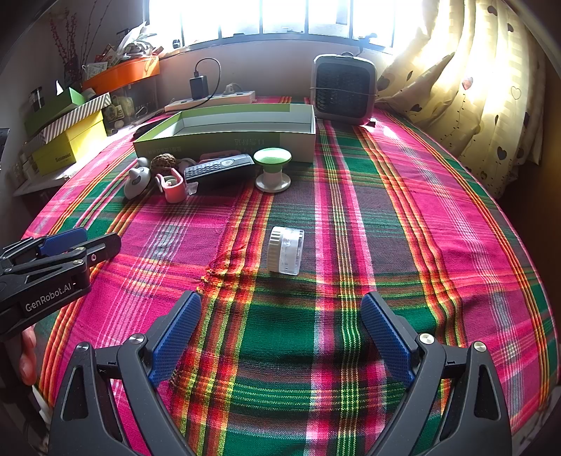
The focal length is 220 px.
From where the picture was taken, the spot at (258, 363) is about 0.093 meters away.
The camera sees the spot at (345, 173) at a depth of 0.215 meters.
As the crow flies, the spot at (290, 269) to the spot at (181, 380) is 0.087 meters.
